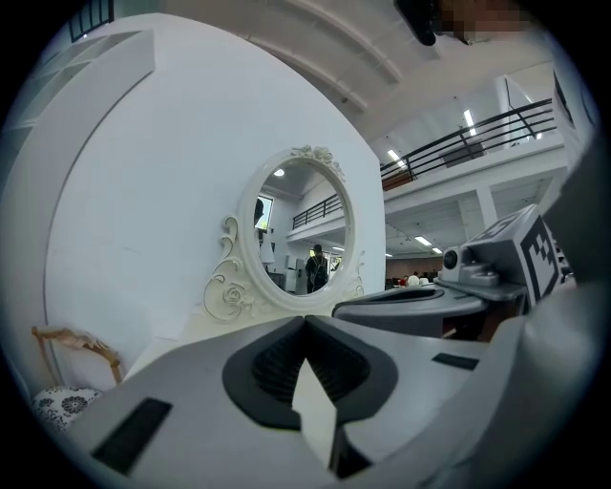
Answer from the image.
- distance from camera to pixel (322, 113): 0.75 m
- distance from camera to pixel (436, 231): 3.68 m
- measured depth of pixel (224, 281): 0.38 m
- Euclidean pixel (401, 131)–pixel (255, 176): 5.58 m
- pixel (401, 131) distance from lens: 3.44 m
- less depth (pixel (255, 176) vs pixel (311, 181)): pixel (255, 176)
